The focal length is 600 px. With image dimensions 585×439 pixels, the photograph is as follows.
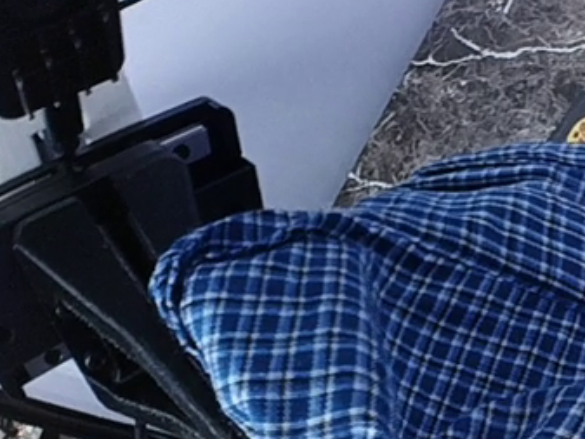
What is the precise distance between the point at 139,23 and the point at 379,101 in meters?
0.31

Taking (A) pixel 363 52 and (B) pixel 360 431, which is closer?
(B) pixel 360 431

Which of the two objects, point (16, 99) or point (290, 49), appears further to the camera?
point (290, 49)

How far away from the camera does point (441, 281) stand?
13.1 cm

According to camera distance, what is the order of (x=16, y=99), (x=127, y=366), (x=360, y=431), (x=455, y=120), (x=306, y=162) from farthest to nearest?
1. (x=306, y=162)
2. (x=455, y=120)
3. (x=127, y=366)
4. (x=16, y=99)
5. (x=360, y=431)

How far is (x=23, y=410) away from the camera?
0.78 m

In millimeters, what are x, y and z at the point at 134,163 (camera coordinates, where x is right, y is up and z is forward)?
(-41, 14, 151)

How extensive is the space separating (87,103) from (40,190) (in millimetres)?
28

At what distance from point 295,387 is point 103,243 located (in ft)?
0.20

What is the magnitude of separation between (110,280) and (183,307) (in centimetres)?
2.4

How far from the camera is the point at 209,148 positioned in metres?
0.18

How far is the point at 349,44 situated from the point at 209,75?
0.18 meters

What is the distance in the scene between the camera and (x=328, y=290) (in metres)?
0.11

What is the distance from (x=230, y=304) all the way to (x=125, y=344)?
0.098 ft

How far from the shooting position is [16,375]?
0.538ft

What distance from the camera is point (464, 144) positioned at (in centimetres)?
56.5

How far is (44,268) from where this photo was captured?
0.13 meters

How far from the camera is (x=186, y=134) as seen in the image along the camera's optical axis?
0.17m

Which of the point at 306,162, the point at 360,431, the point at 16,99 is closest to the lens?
the point at 360,431

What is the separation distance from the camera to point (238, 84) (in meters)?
0.68

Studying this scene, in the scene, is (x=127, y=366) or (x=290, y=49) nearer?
(x=127, y=366)

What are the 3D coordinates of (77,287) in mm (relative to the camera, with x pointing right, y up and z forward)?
(-48, -15, 127)

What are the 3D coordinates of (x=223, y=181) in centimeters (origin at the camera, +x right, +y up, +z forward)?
(-2.1, 1.2, 18.3)
